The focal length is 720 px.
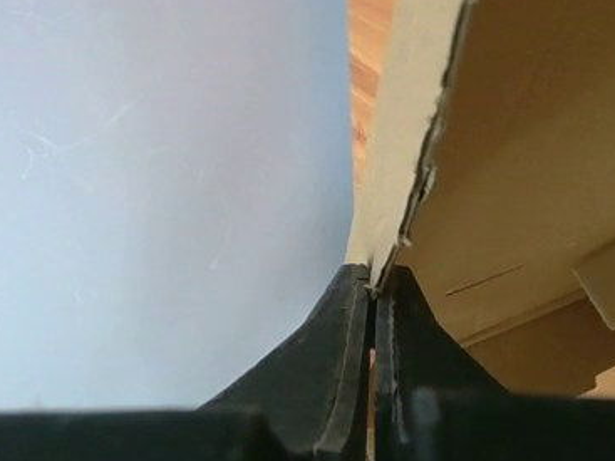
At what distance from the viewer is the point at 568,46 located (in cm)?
12.0

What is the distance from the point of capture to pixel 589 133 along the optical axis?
6.15 inches

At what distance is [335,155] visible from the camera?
641 mm

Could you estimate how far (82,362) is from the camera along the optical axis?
66.8cm

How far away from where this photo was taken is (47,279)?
624mm

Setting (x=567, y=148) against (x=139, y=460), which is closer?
(x=139, y=460)

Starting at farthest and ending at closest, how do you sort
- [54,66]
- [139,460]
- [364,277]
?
[54,66], [364,277], [139,460]

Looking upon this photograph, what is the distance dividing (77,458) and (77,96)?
56.7 cm

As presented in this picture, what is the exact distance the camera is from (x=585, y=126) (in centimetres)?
15.1

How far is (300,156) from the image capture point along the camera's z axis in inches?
24.99

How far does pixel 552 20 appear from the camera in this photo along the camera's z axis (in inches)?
4.37

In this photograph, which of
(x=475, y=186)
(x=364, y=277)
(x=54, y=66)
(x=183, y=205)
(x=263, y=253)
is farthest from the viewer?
(x=263, y=253)

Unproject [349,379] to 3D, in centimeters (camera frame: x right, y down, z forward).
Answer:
(0.5, 1.8, 8.6)

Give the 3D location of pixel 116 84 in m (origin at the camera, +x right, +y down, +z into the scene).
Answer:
(-0.147, -0.114, 0.569)

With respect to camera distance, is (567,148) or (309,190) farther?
(309,190)

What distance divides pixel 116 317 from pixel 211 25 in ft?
0.889

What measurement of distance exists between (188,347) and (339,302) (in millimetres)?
597

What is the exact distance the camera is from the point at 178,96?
585mm

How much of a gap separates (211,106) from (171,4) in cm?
8.7

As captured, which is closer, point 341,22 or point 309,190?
point 341,22

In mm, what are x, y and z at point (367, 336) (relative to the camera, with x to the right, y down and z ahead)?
(9, 15, 103)

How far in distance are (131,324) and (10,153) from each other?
0.611 ft
